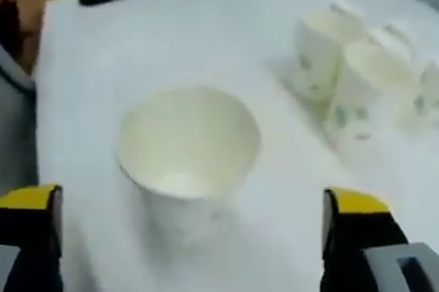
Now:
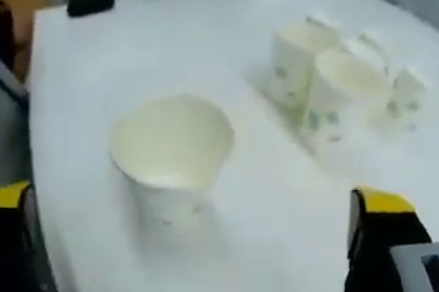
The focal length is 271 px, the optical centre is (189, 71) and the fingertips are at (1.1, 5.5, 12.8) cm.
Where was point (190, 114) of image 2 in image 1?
[206, 106]
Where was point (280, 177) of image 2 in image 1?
[305, 176]
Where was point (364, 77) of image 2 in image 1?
[393, 69]
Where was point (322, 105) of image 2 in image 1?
[350, 99]
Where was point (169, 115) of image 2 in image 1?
[183, 108]
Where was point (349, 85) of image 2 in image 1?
[378, 78]
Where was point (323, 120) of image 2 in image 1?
[351, 116]
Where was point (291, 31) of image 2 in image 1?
[316, 19]
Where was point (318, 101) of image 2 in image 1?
[346, 94]
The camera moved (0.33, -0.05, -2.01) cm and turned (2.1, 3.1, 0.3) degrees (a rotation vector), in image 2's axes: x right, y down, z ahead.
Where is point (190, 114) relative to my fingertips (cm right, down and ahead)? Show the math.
Match in image 1: (206, 106)
Lens distortion: small
Corrected for the turn = (206, 106) rotated by (-2.1, -3.1, -0.3) degrees = (192, 116)
Disparity in x = 192 - 190 = 2 px, too small to triangulate
Estimated depth: about 15.8 cm
Right of the camera = (x - centre x) * depth / focal length = (190 - 189) * 15.8 / 271 = 0.1 cm
Down from the camera = (y - centre y) * depth / focal length = (114 - 71) * 15.8 / 271 = 2.5 cm
From the fingertips = (right, down, depth) - fingertips = (0.1, 2.5, 15.8) - (1.1, 5.5, 12.8) = (-1.0, -3.0, 3.0) cm
Between the fingers? no
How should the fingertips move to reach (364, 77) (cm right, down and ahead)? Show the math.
Match in image 1: (393, 69)
Lens distortion: too large to triangulate
Estimated depth: about 21.3 cm
Right of the camera: about 16.1 cm
Down from the camera: about 0.5 cm
From the fingertips = (right, down, depth) - fingertips = (16.1, 0.5, 21.3) - (1.1, 5.5, 12.8) = (15.0, -5.0, 8.5) cm
Between the fingers? no
